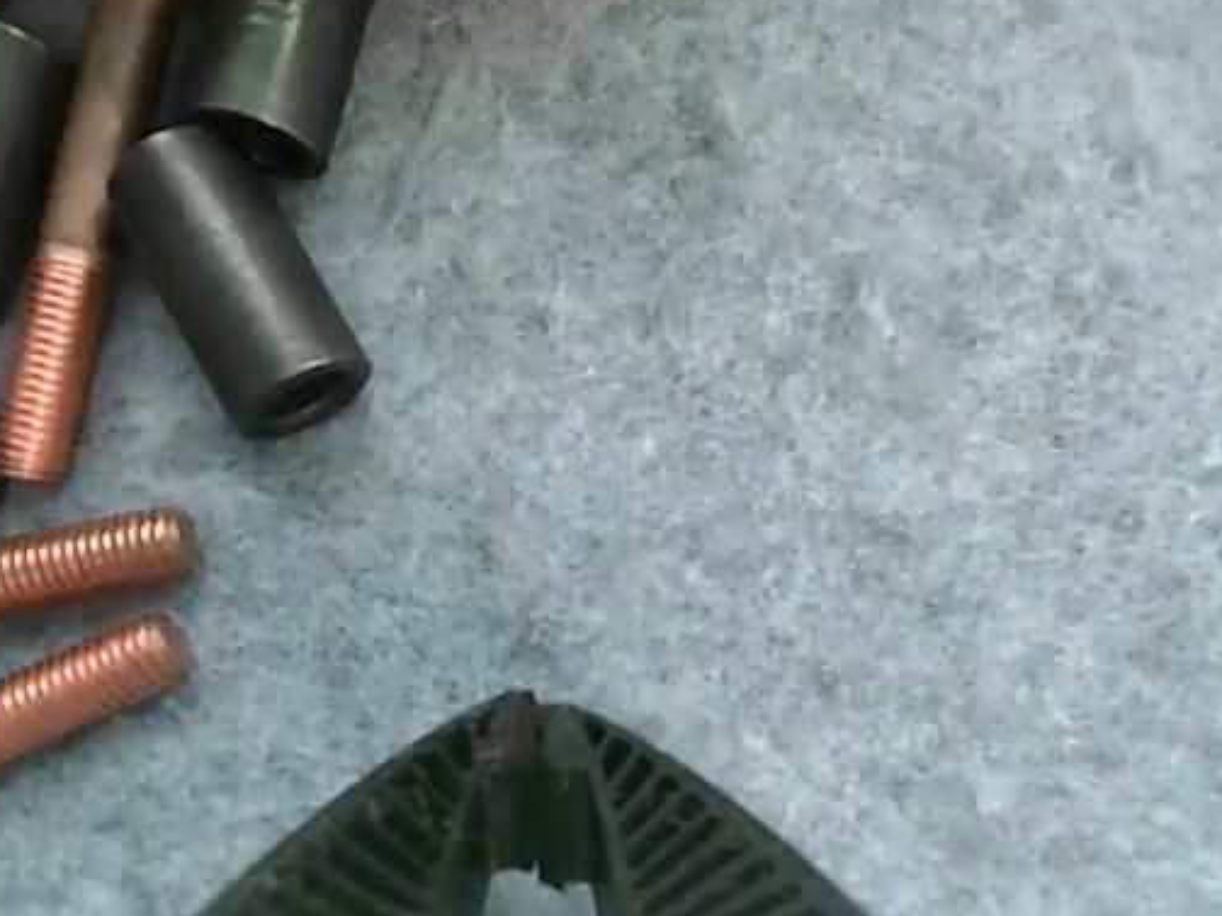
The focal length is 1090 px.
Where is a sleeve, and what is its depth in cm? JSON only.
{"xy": [241, 275], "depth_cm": 13.3}
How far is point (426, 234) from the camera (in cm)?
14.5
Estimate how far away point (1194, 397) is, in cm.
14.0
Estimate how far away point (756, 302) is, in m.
0.143
